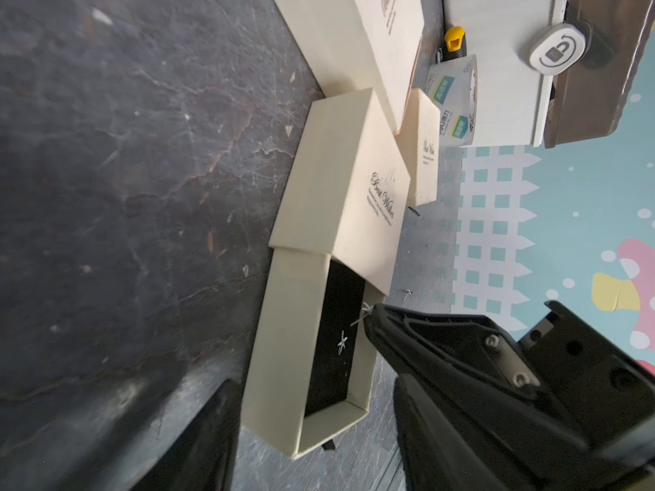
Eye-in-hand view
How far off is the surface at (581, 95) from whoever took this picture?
About 40.8 cm.
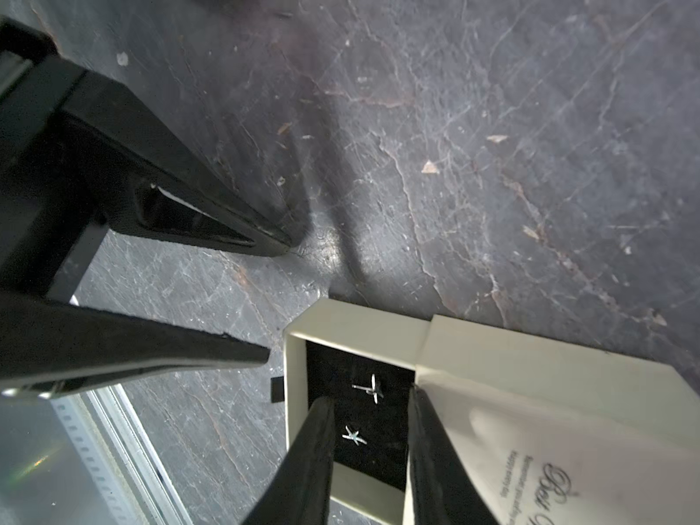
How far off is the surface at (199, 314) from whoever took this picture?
About 18.6 cm.
